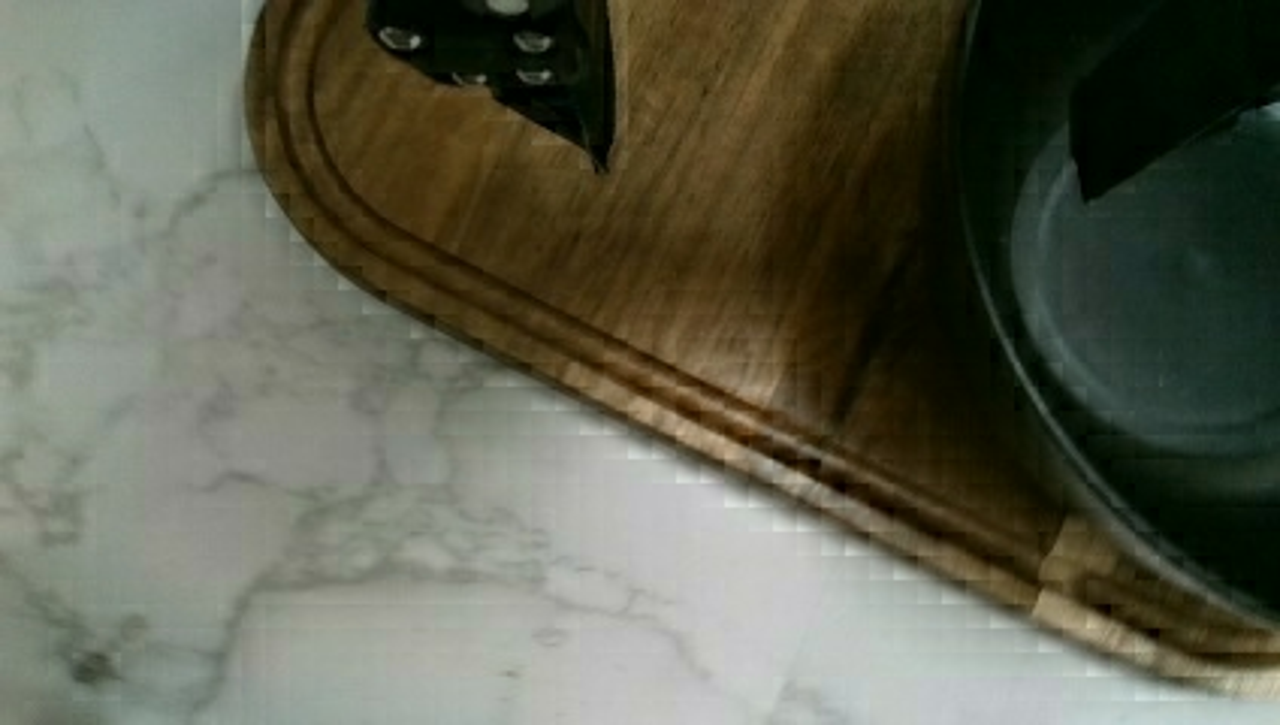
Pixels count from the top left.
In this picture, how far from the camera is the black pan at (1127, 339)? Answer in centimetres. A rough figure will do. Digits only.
22
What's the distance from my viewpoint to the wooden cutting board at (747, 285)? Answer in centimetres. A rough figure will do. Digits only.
22
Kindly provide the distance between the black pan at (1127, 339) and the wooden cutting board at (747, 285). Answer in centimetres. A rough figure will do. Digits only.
9
